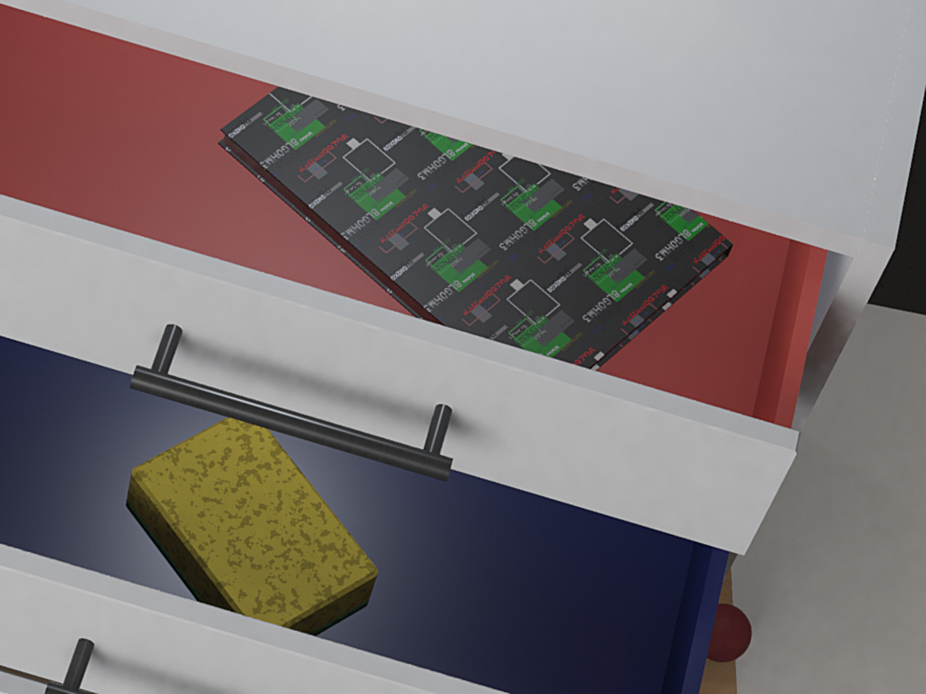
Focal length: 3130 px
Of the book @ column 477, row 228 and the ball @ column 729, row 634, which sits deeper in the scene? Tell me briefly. The ball sits farther back.
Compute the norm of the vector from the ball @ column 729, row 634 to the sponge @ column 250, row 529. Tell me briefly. Around 0.51 meters.
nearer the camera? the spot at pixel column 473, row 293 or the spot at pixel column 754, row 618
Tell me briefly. That's the spot at pixel column 473, row 293.
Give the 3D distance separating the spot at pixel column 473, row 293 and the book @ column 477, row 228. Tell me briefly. Around 0.04 meters.
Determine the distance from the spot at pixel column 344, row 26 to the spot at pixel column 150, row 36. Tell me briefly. roughly 0.09 meters
